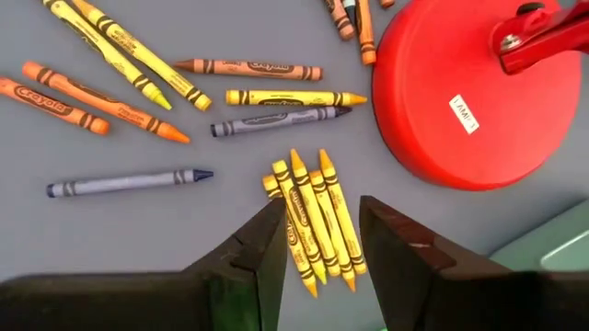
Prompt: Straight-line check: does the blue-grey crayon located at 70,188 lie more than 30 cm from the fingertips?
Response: no

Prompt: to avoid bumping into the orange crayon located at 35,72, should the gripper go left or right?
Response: right

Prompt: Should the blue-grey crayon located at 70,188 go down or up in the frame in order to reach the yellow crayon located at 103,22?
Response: up

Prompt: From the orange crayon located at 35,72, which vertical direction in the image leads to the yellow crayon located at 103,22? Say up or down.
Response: up

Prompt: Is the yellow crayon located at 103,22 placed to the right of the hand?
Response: no

